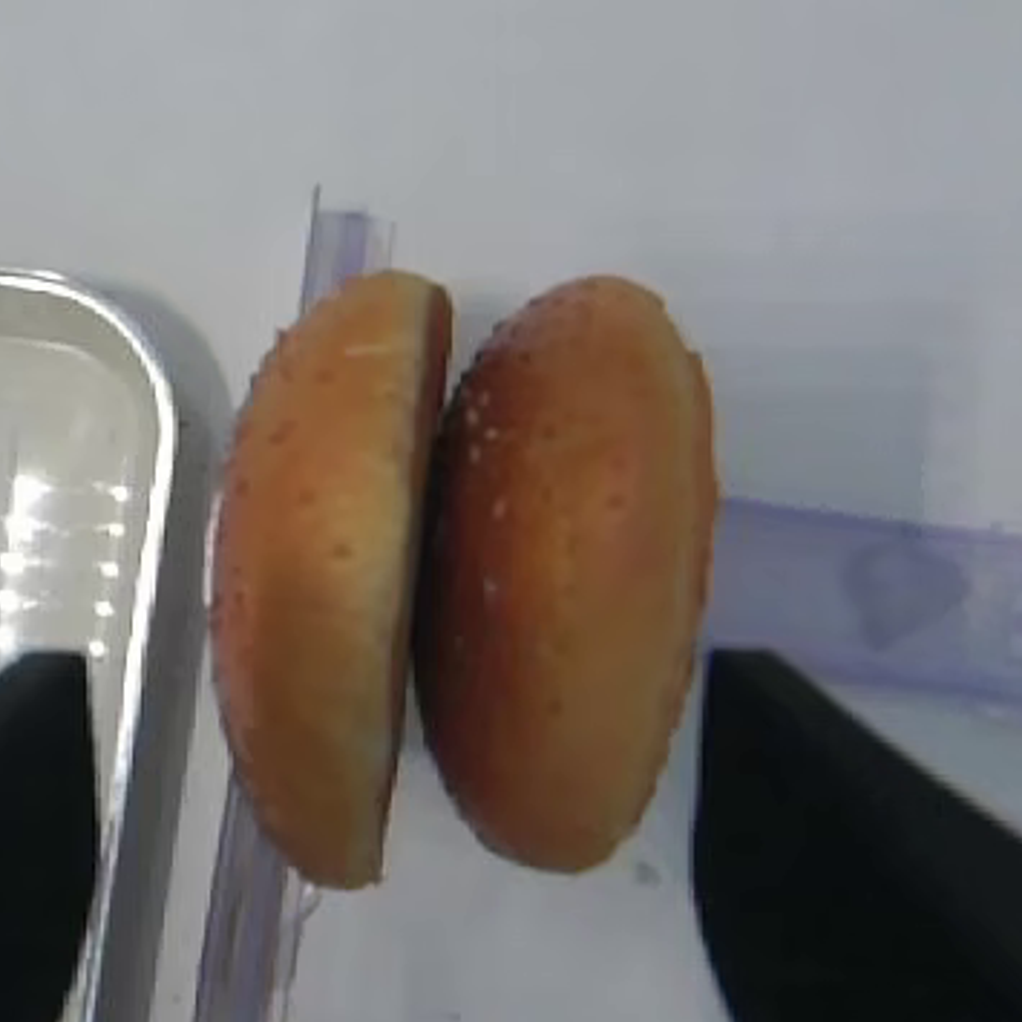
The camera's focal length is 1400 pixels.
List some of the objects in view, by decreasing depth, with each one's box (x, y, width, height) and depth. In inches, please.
orange bread bun: [415, 276, 305, 596], 7.5 in
orange bread bun: [210, 271, 242, 616], 7.0 in

